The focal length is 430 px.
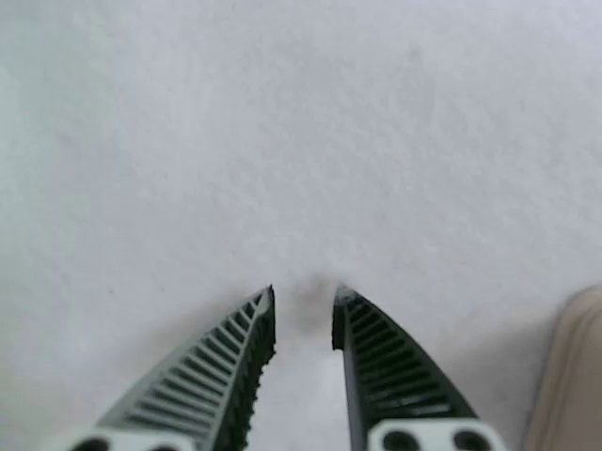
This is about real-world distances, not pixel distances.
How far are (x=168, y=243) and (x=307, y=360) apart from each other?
5.6 centimetres

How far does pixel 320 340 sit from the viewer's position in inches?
5.25

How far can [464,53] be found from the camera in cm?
12.3

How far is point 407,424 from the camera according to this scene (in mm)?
76

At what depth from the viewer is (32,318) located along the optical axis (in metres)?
0.136

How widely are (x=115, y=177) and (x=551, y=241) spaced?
13.2 centimetres

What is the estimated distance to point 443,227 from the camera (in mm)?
128

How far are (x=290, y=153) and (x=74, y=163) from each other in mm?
66

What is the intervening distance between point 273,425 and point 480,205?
9.4cm

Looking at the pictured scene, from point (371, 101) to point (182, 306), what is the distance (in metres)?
0.085

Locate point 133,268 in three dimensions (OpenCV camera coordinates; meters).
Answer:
(-0.049, 0.015, 0.134)

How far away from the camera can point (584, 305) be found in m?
0.126

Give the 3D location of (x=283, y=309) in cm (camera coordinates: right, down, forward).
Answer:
(-0.2, 2.8, 13.3)

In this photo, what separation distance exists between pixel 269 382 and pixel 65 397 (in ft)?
0.218

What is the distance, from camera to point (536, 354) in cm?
13.2

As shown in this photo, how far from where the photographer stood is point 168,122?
0.129 meters

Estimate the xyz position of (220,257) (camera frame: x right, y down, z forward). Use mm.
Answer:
(-22, 12, 132)

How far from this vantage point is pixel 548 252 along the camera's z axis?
128 millimetres
